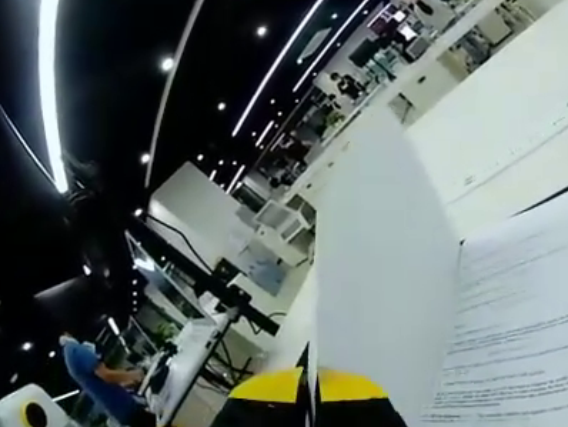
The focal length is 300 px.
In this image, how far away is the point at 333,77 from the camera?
17.799 feet

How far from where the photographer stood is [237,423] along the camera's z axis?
0.204 ft

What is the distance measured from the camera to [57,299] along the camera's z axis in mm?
1284

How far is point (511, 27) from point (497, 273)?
4961 mm

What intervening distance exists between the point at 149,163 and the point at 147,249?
3963 millimetres

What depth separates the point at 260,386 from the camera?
8.7cm

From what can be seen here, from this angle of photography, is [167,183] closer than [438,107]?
No

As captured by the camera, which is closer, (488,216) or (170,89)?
(488,216)

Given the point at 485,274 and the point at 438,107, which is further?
the point at 438,107

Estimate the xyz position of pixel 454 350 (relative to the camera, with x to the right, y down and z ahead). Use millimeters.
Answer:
(140, 111, 201)

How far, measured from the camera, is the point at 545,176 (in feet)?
0.772

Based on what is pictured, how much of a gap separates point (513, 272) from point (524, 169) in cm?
16.5

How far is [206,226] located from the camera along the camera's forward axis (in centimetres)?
448.7

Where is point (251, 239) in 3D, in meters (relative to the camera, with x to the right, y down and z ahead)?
(-0.473, 0.374, 4.419)

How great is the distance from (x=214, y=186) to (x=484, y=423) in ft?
16.672

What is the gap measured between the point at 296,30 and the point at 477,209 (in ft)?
16.976

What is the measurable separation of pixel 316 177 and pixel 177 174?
2979 millimetres

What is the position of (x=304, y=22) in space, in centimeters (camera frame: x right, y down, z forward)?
(29.2, -322.5, 433.3)

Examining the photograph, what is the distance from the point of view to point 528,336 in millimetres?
144

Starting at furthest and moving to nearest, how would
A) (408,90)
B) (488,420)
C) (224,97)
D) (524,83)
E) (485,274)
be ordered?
(224,97), (408,90), (524,83), (485,274), (488,420)

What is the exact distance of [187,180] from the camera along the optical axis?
194.30 inches

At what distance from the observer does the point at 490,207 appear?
11.84 inches

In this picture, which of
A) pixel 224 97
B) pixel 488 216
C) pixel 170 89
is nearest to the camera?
pixel 488 216
